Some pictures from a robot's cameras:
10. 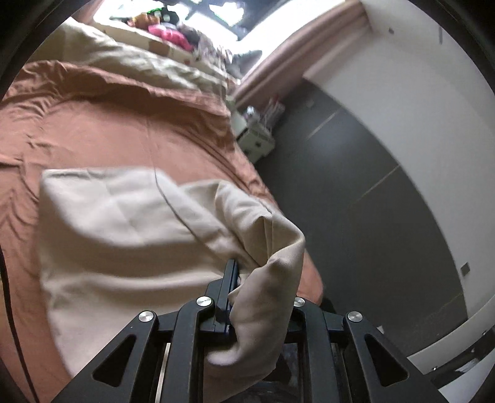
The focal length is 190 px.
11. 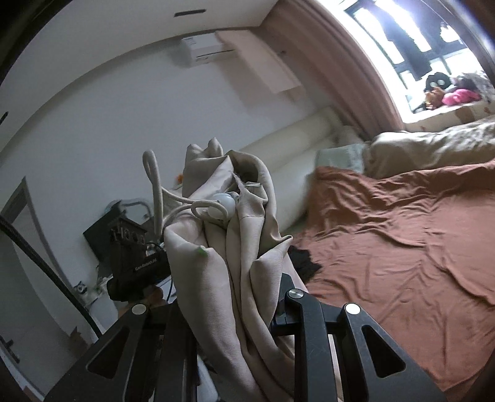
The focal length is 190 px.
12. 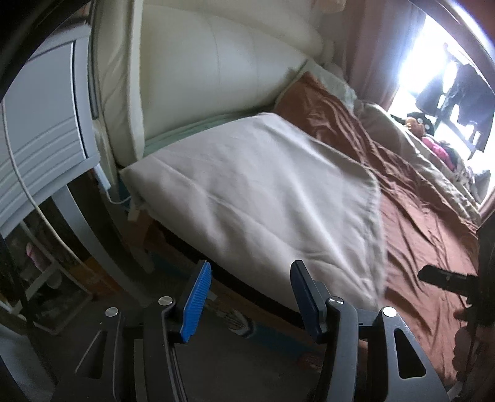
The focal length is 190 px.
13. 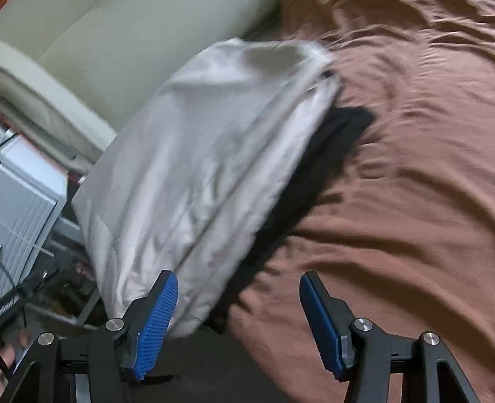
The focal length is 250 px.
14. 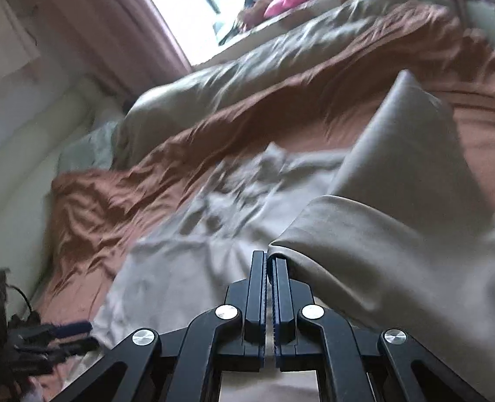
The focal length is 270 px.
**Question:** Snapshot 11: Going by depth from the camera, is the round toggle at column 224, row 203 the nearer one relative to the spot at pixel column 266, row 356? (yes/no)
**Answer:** No

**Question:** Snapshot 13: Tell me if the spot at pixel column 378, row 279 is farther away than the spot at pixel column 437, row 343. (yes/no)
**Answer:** Yes

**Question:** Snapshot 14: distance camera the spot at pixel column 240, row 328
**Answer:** About 0.08 m.

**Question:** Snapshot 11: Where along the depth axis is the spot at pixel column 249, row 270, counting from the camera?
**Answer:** 0.09 m.

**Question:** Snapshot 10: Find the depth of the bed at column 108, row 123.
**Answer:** Its depth is about 0.41 m.

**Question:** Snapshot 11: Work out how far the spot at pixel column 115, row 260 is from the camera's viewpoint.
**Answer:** 0.21 m from the camera.

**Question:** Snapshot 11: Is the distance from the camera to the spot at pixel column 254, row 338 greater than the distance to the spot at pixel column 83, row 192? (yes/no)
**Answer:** No

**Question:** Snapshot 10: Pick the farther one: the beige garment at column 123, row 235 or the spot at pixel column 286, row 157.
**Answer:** The spot at pixel column 286, row 157 is deeper.

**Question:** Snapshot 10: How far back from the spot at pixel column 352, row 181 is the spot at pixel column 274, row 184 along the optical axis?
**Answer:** 0.43 m.

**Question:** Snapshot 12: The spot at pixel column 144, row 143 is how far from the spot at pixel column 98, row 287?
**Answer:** It's about 0.50 m.

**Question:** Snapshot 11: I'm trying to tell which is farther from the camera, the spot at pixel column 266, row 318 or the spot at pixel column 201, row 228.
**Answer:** The spot at pixel column 201, row 228 is the farther one.

